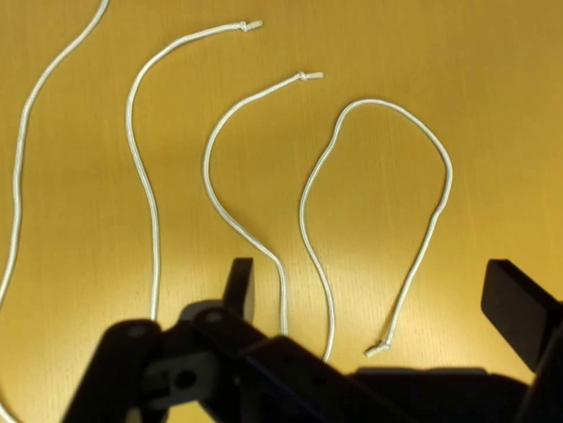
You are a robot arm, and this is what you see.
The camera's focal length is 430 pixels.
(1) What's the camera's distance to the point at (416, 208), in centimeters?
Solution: About 51.5 centimeters
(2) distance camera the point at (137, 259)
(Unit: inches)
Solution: About 18.7 inches
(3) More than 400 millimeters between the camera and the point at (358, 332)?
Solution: Yes
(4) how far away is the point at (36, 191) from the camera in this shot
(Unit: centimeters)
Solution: About 46.9 centimeters
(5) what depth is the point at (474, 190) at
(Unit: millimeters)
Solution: About 525 millimeters
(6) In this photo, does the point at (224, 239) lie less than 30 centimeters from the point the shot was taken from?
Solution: No
